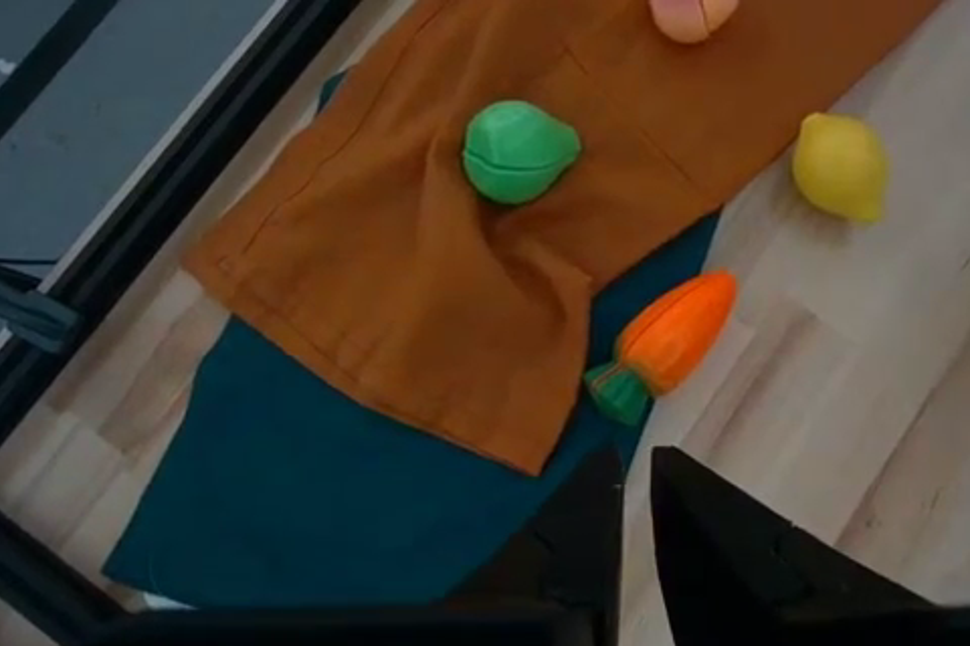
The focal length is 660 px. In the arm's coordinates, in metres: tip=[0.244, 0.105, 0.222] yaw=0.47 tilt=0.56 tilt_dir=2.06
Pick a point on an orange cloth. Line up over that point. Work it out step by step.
Orange cloth: at (419, 289)
Where the gripper would land: (603, 501)
Gap right in the image ≈ -0.093 m
Gap up in the image ≈ 0.104 m
Image right, in the arm's axes = (cos(yaw), sin(yaw)) = (cos(0.47), sin(0.47)) = (0.892, 0.453)
Image up, in the arm's axes = (-sin(yaw), cos(yaw)) = (-0.453, 0.892)
Move = gap right × image right + gap up × image up = -0.093 × (0.892, 0.453) + 0.104 × (-0.453, 0.892) = (-0.130, 0.051) m
Goal = tip + move = (0.244, 0.105) + (-0.130, 0.051) = (0.114, 0.156) m
Distance to move = √((-0.130)² + 0.051²) = 0.140 m
Already lined up (within 0.02 m)? 0.140 ≥ 0.02, so no
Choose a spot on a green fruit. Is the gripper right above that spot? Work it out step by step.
Green fruit: at (522, 144)
Where the gripper would land: (603, 501)
Gap right in the image ≈ -0.040 m
Gap up in the image ≈ 0.171 m
Image right, in the arm's axes = (cos(yaw), sin(yaw)) = (cos(0.47), sin(0.47)) = (0.892, 0.453)
Image up, in the arm's axes = (-sin(yaw), cos(yaw)) = (-0.453, 0.892)
Move = gap right × image right + gap up × image up = -0.040 × (0.892, 0.453) + 0.171 × (-0.453, 0.892) = (-0.113, 0.134) m
Goal = tip + move = (0.244, 0.105) + (-0.113, 0.134) = (0.131, 0.239) m
Distance to move = √((-0.113)² + 0.134²) = 0.175 m
Lined up (within 0.02 m)? 0.175 ≥ 0.02, so no
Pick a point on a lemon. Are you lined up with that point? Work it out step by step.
Lemon: at (841, 160)
Where the gripper would land: (603, 501)
Gap right in the image ≈ 0.119 m
Gap up in the image ≈ 0.166 m
Image right, in the arm's axes = (cos(yaw), sin(yaw)) = (cos(0.47), sin(0.47)) = (0.892, 0.453)
Image up, in the arm's axes = (-sin(yaw), cos(yaw)) = (-0.453, 0.892)
Move = gap right × image right + gap up × image up = 0.119 × (0.892, 0.453) + 0.166 × (-0.453, 0.892) = (0.031, 0.202) m
Goal = tip + move = (0.244, 0.105) + (0.031, 0.202) = (0.275, 0.307) m
Distance to move = √(0.031² + 0.202²) = 0.204 m
Lined up (within 0.02 m)? 0.204 ≥ 0.02, so no
